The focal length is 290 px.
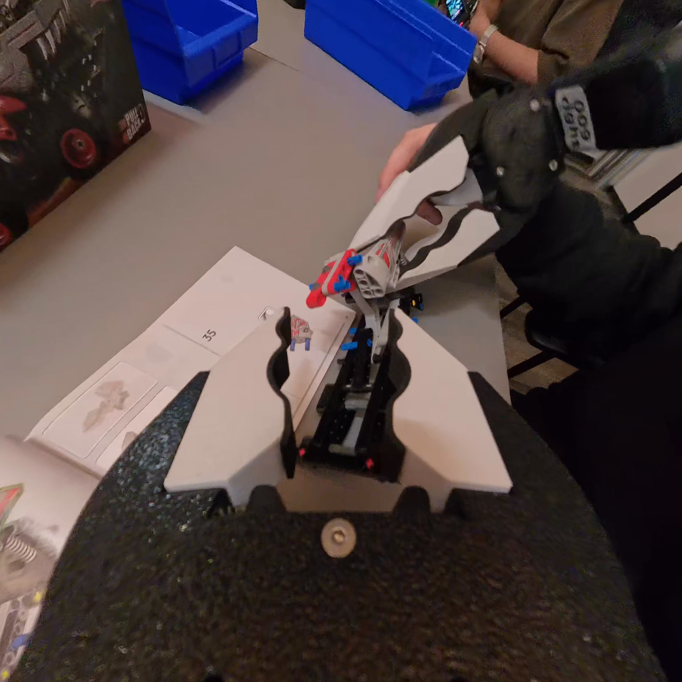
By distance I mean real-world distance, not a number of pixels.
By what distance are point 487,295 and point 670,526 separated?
237 mm

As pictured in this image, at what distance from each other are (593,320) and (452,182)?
0.895 ft

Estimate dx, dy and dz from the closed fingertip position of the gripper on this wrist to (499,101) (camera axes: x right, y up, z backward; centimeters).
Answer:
(10.0, 13.7, -2.9)

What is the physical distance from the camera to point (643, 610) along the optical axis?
0.646 feet

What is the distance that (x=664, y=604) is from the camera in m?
0.19

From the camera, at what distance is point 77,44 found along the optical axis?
0.20 metres

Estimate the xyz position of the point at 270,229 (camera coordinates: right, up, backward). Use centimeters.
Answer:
(-7.1, 11.2, -28.7)

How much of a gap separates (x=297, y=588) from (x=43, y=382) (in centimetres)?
21.4

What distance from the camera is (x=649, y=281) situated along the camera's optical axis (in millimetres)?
302

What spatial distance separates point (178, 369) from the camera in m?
0.20

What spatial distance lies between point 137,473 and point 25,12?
287 mm

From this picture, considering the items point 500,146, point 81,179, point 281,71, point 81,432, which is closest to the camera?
point 81,432

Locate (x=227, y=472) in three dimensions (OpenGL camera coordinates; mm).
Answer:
(-25, -30, -64)

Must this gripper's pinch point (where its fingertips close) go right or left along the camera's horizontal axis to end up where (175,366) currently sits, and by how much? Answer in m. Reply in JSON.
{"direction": "left", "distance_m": 0.114}

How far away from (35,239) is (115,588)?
276mm

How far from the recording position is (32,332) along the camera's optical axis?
0.18 metres

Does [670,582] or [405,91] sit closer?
[670,582]

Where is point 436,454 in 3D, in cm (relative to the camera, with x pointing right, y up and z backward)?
(2.3, -2.7, -6.9)

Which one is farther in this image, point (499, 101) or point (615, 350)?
point (615, 350)

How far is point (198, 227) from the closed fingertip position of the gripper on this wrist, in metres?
0.19

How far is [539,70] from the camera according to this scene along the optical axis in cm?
75.9

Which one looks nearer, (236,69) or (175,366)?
(175,366)

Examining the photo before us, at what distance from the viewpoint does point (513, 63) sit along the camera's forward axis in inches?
30.65

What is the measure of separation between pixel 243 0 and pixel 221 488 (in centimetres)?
60.4

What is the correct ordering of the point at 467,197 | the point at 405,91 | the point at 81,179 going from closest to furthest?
the point at 467,197, the point at 81,179, the point at 405,91

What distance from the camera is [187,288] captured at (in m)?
0.23

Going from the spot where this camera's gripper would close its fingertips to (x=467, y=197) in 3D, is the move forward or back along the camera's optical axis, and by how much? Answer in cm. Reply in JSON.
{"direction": "forward", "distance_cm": 6.8}
